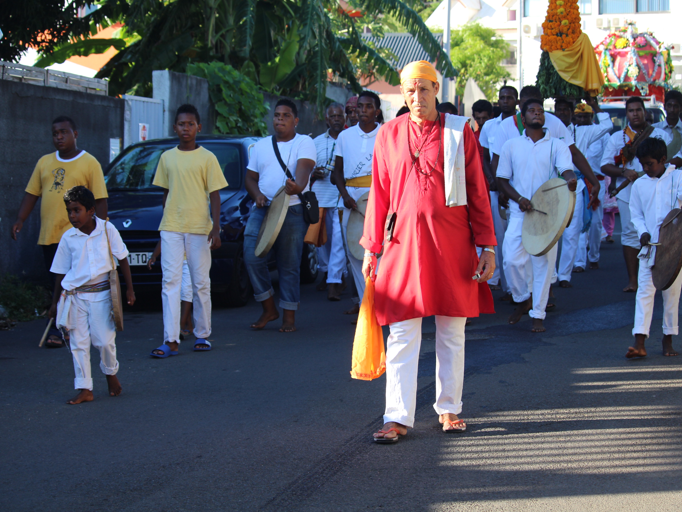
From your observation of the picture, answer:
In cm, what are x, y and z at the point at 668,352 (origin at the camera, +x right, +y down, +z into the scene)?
(251, 74, 634)

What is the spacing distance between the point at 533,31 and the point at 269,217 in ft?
154

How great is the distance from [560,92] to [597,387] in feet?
26.2

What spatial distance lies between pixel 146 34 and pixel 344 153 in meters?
10.6

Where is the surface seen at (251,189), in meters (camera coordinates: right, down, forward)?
(-0.81, -0.61, 7.48)

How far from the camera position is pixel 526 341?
6.99 metres

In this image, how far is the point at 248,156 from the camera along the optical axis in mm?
9268

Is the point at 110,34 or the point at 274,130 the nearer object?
the point at 274,130

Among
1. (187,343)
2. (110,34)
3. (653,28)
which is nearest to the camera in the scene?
(187,343)

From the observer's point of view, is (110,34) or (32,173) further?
(110,34)

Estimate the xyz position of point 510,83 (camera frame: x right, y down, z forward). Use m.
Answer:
(13.40, -13.65, 65.50)

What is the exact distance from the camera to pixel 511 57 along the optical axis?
2419 inches

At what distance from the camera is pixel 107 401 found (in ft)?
17.6

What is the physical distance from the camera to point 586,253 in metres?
11.6

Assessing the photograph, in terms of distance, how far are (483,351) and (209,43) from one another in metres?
12.0

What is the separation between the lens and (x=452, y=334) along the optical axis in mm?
4544

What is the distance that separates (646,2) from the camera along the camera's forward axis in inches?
1954

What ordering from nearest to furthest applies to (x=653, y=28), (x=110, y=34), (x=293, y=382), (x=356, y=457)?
(x=356, y=457) → (x=293, y=382) → (x=110, y=34) → (x=653, y=28)

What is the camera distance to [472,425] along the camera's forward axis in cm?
471

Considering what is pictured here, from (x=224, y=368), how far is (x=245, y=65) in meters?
11.5

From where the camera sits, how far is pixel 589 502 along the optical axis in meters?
3.58

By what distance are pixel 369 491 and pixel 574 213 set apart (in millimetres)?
6537

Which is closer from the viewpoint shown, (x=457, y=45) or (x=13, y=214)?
(x=13, y=214)
